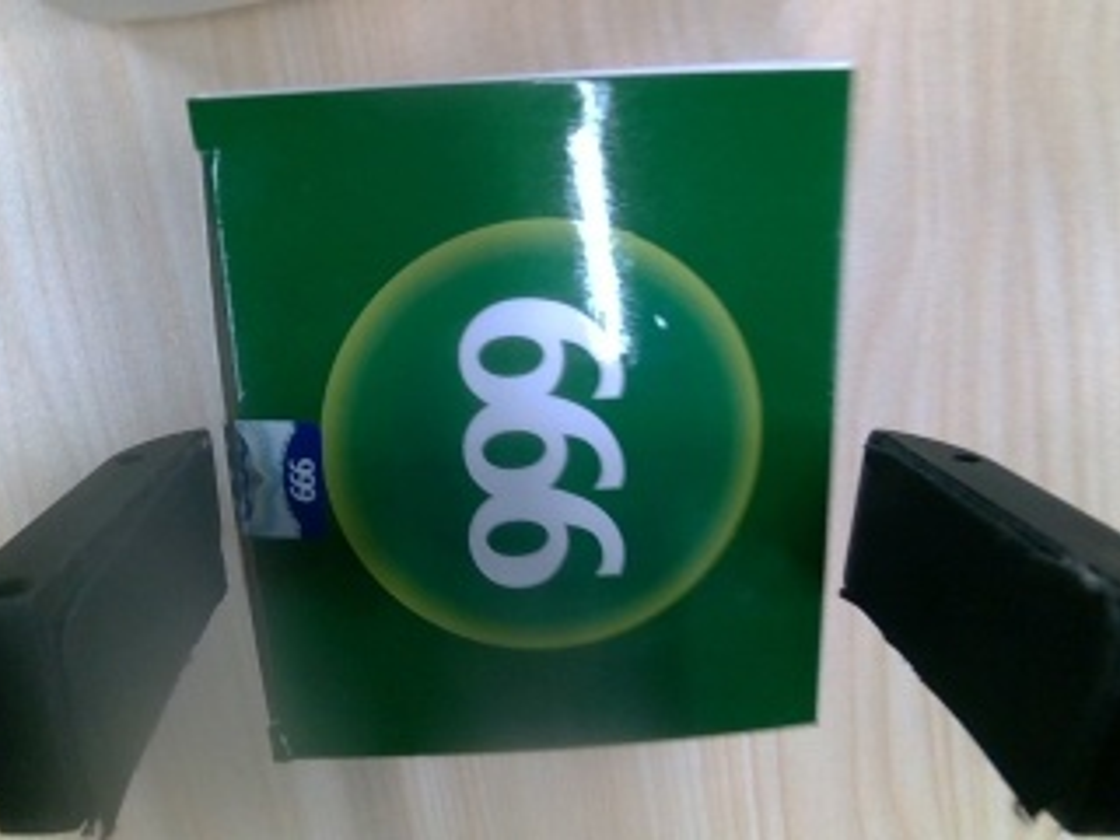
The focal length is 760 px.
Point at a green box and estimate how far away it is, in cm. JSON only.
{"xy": [526, 253], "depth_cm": 8.6}
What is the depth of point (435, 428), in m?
0.09
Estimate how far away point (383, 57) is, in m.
0.15
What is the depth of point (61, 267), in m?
0.16
